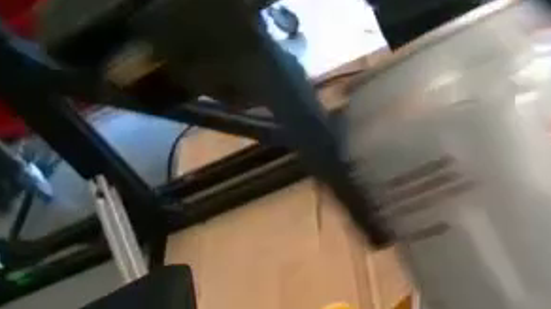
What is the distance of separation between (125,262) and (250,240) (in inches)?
4.99

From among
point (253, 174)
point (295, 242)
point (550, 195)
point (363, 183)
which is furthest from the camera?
point (253, 174)

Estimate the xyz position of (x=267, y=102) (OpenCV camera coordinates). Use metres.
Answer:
(-0.002, -0.013, 0.155)

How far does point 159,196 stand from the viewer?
0.715 meters

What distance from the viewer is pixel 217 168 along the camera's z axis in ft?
2.407

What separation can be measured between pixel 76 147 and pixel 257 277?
22.0 centimetres

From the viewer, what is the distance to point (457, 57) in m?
0.126

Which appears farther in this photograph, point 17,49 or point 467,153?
point 17,49

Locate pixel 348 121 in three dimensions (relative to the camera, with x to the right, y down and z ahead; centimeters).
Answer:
(1.8, -0.8, 14.9)

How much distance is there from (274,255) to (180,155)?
269 mm

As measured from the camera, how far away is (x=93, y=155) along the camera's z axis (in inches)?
25.26

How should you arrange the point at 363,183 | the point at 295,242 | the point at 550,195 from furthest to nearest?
the point at 295,242 > the point at 363,183 > the point at 550,195

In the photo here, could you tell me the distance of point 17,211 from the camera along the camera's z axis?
10.230ft

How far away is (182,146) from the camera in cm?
84.1

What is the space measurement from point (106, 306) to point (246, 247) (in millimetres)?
559

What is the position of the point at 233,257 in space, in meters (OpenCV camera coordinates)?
(-0.042, 0.107, 0.642)

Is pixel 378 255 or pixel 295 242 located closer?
pixel 378 255

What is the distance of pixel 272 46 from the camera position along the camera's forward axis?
0.158 metres

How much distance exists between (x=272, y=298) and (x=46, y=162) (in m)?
2.543

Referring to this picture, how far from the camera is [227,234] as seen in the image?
674 mm

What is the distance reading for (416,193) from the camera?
13.1 cm

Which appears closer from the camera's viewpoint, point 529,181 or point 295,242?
point 529,181

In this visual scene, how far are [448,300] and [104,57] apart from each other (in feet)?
0.364
